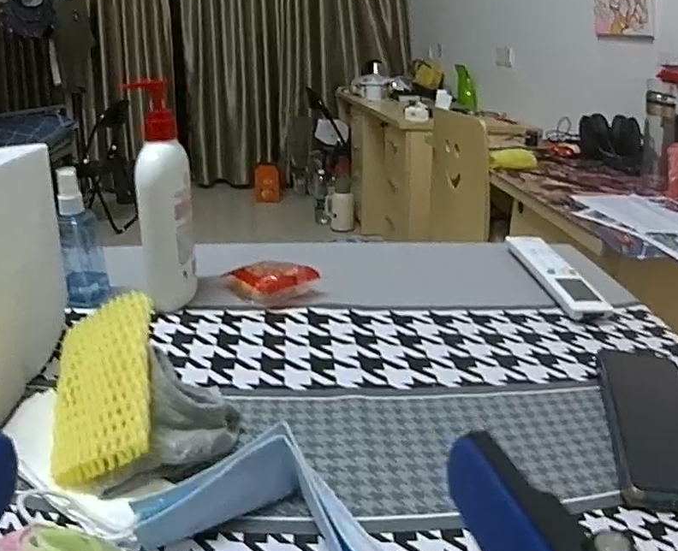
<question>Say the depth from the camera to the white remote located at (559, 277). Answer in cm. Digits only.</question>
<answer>49.8</answer>
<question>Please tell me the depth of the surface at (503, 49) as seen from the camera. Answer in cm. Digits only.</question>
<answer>212.3</answer>
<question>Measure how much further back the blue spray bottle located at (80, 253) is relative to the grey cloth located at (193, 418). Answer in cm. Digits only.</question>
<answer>16.6</answer>
